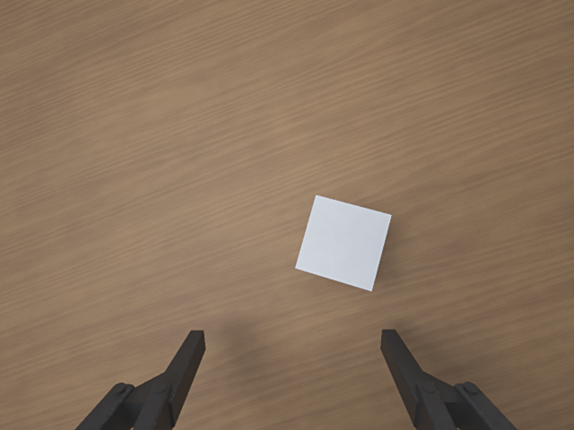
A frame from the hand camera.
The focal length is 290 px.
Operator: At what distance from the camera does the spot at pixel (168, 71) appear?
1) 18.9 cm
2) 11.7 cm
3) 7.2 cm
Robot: 1
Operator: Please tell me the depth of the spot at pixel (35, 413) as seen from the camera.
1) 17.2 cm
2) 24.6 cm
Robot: 1
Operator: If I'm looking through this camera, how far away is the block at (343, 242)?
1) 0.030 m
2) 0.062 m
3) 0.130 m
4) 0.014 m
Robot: 3
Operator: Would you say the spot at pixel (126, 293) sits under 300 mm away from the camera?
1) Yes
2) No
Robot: 1
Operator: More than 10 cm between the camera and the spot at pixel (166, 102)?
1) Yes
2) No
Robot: 1
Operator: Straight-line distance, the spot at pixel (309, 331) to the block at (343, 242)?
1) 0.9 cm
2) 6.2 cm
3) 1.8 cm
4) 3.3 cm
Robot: 2
